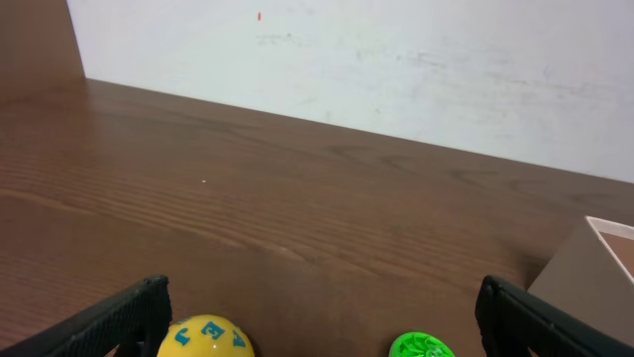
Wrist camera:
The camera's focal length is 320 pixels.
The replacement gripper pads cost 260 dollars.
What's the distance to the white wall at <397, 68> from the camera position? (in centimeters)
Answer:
The distance from the camera to the white wall at <397, 68> comes out to 53.5 cm.
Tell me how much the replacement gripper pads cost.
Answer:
The replacement gripper pads cost 260 dollars.
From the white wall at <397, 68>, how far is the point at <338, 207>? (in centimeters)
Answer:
The direct distance between the white wall at <397, 68> and the point at <338, 207> works out to 27.8 cm.
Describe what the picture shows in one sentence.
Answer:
A brown wood-grain surface in front of a white wall, with a yellow rounded object with blue markings, a bright green round object and part of a pale box, and dark gripper fingers at the bottom corners.
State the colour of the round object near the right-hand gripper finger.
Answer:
Bright green
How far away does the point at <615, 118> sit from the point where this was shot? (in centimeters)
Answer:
The image puts the point at <615, 118> at a depth of 52.9 cm.
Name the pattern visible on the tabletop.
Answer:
Wood grain
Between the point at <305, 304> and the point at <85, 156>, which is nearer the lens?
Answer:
Of the point at <85, 156> and the point at <305, 304>, the camera is closer to the point at <305, 304>.
